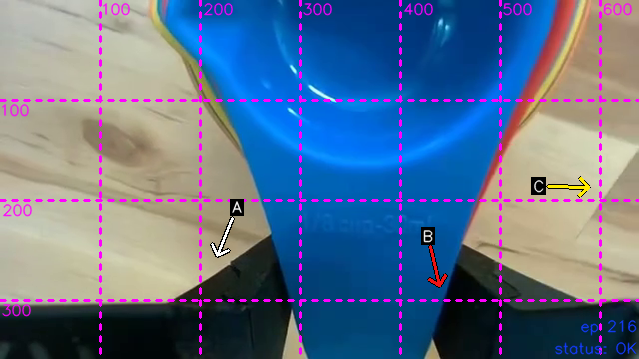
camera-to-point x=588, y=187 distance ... 0.128 m
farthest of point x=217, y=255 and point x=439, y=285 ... Point x=217, y=255
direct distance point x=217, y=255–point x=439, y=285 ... 0.120 m
